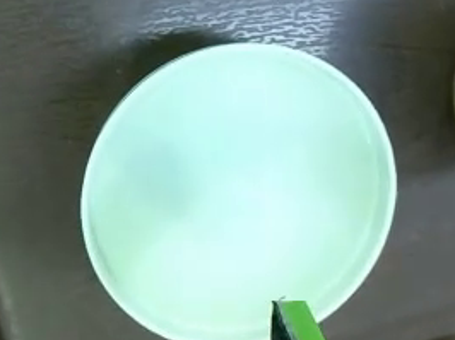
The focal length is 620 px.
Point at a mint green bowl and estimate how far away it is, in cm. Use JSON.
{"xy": [238, 195], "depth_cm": 26.1}
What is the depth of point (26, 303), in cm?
27.0
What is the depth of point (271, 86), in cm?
24.0
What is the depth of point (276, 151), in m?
0.257
